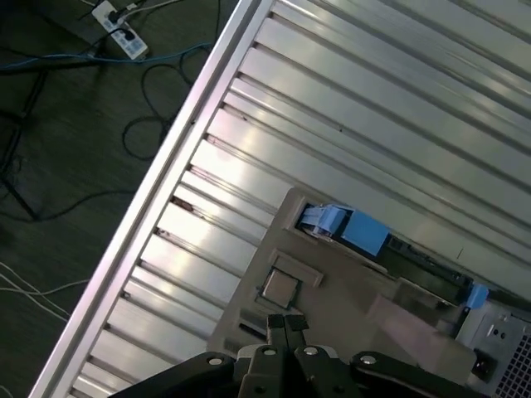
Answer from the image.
[INFO] width of the disk: 26 mm
[INFO] dist the holder near (332, 283) to the small square chip near (281, 286): 57 mm
